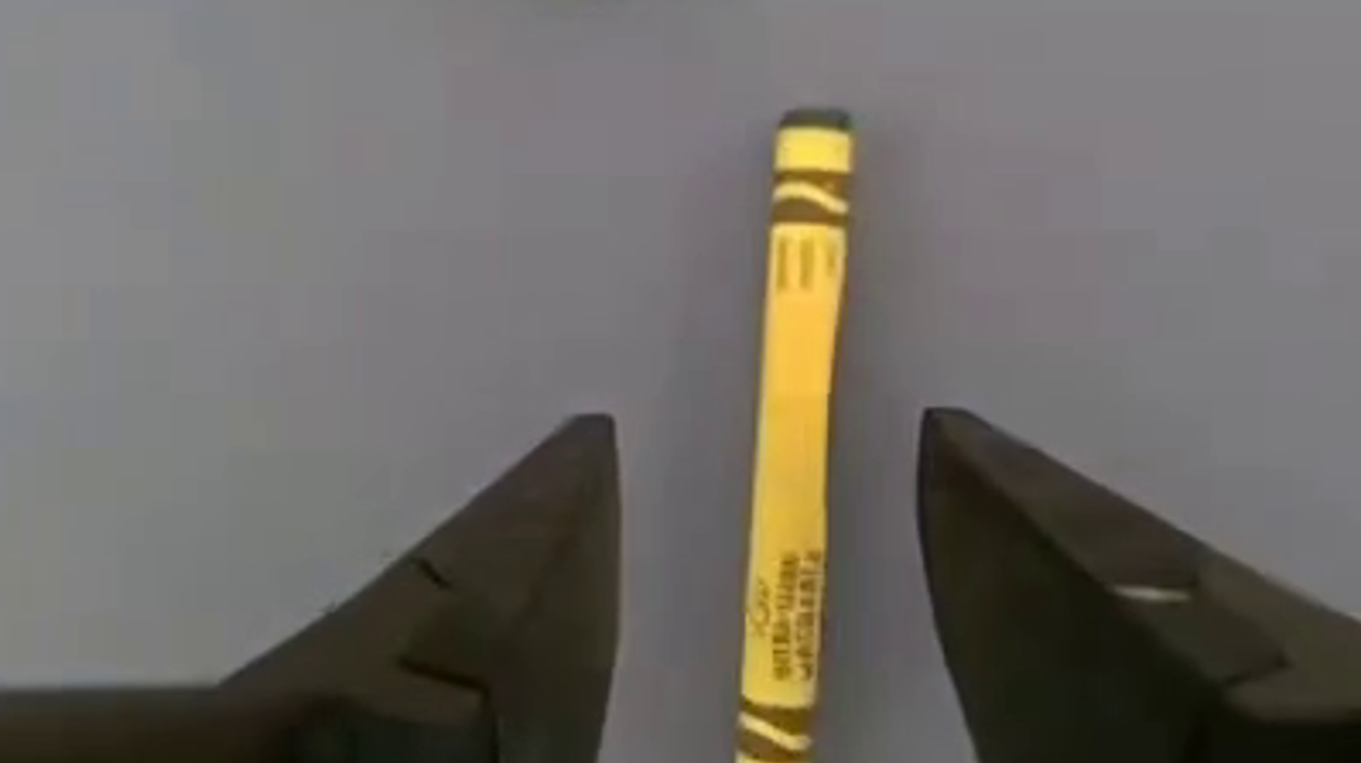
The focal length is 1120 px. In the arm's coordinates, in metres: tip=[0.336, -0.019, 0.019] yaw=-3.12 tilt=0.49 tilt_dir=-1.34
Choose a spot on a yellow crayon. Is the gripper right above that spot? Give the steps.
Yellow crayon: pixel (784, 487)
Going straight down, the gripper lands at: (773, 478)
Offset right in the image ≈ 0.001 m
Offset up in the image ≈ -0.001 m
Image right, in the arm's axes = (cos(yaw), sin(yaw)) = (cos(-3.12), sin(-3.12)) = (-1.000, -0.022)
Image up, in the arm's axes = (-sin(yaw), cos(yaw)) = (0.022, -1.000)
Move = offset right × image right + offset up × image up = 0.001 × (-1.000, -0.022) + (-0.001) × (0.022, -1.000) = (-0.001, 0.001) m
New position = tip + move = (0.336, -0.019) + (-0.001, 0.001) = (0.335, -0.018) m
Length of the move = √((-0.001)² + 0.001²) = 0.001 m
Lined up (within 0.02 m)? 0.001 < 0.02, so yes
